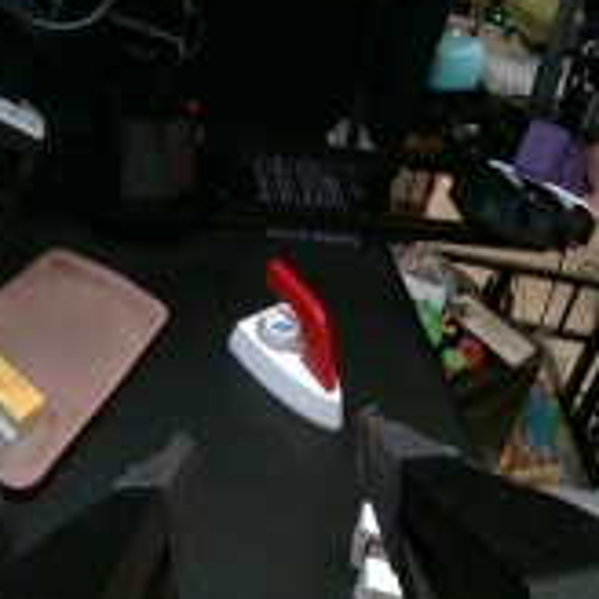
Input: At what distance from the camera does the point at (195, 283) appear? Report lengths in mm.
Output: about 579 mm
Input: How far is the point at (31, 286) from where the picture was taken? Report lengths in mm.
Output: about 523 mm
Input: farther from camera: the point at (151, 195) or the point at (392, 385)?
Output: the point at (151, 195)
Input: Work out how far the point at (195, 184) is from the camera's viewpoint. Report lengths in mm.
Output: about 662 mm
